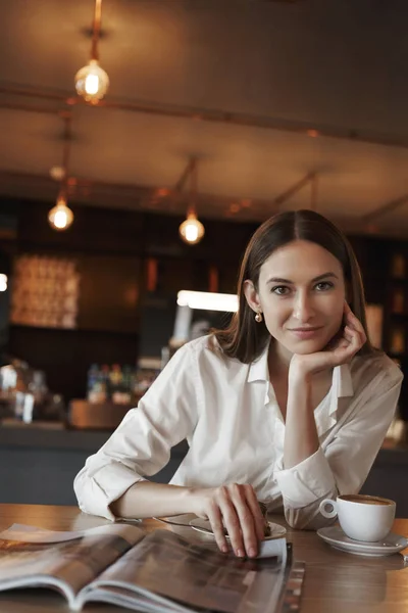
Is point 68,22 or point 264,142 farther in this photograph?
point 264,142

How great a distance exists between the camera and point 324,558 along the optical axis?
109cm

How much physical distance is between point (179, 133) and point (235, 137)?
0.35m

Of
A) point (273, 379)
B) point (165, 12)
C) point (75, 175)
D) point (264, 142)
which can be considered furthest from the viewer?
point (75, 175)

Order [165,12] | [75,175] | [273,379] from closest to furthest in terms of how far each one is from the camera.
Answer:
1. [273,379]
2. [165,12]
3. [75,175]

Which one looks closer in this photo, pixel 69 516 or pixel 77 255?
pixel 69 516

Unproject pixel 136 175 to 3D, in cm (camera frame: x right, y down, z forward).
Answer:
(-52, -101, 559)

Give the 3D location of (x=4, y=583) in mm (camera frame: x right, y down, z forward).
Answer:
(-216, 299, 783)

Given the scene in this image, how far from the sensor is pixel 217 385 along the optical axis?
1.64 meters

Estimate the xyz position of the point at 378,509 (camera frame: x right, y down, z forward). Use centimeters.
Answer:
(28, 32, 116)

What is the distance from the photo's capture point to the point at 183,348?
1.68 metres

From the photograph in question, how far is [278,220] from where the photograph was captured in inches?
62.5

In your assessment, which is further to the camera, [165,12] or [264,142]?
[264,142]

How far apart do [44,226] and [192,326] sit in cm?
164

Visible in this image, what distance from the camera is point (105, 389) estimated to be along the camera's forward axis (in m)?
6.18

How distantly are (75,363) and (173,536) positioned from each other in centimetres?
575

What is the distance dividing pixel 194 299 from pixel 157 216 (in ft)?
2.83

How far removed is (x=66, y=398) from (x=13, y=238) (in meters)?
1.53

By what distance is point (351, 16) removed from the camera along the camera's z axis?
9.50 feet

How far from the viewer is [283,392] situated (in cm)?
166

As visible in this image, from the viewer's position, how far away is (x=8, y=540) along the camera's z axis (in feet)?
3.22

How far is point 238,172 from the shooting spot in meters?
5.30

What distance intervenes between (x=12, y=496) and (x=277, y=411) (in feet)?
4.91
